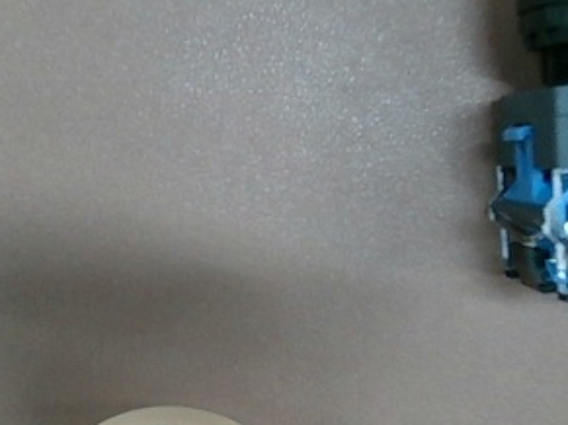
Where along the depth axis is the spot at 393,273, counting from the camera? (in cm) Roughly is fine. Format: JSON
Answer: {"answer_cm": 17}
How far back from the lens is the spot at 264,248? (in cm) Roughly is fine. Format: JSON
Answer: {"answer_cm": 16}
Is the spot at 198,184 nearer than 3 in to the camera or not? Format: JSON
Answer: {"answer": false}
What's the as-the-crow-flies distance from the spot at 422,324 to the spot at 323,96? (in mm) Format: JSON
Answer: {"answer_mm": 54}
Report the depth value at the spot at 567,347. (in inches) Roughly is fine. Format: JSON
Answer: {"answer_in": 7}
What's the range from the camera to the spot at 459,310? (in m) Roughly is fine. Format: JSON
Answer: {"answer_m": 0.17}
